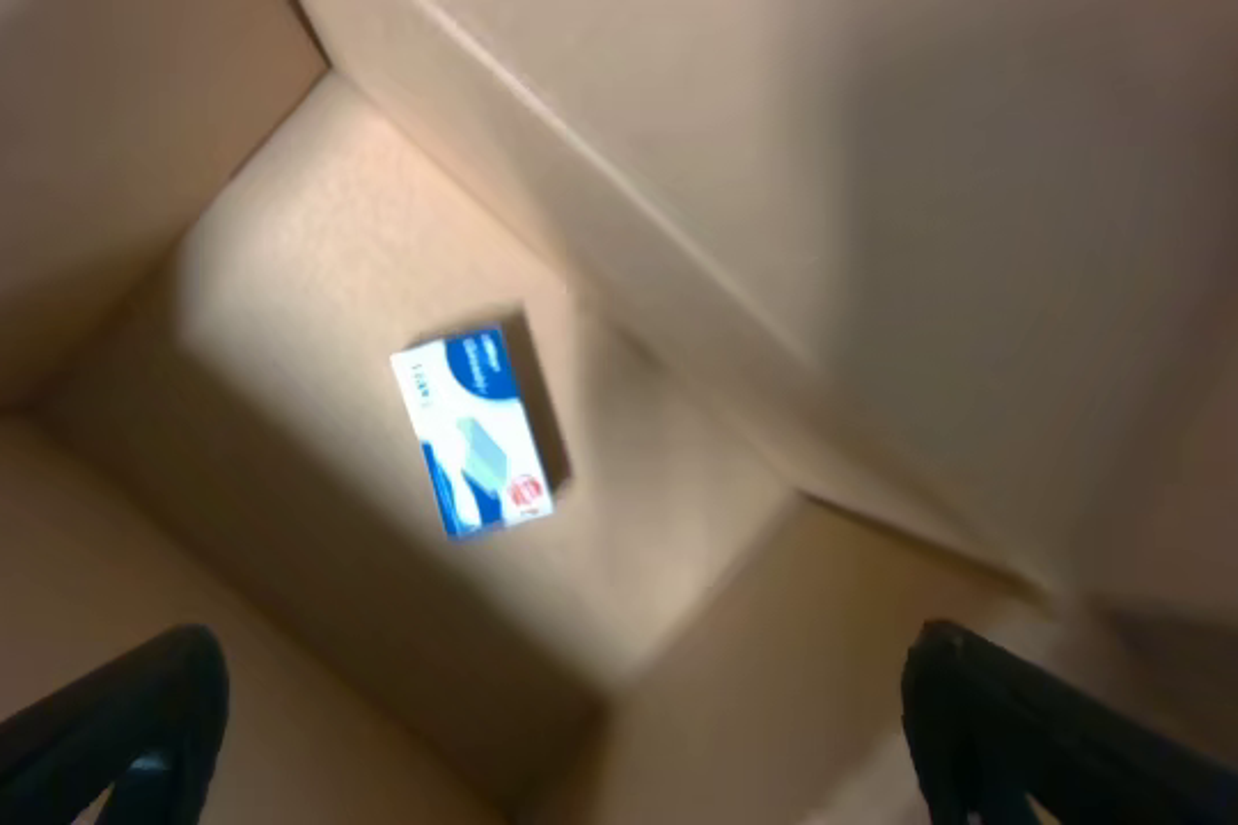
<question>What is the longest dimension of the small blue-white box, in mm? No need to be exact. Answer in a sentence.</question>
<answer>Measured along its longest side, the small blue-white box is about 54 mm.</answer>
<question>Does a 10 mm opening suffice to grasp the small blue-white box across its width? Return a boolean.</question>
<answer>false</answer>
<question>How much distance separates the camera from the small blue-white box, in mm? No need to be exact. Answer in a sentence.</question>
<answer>The small blue-white box lies at roughly 204 mm from the camera.</answer>
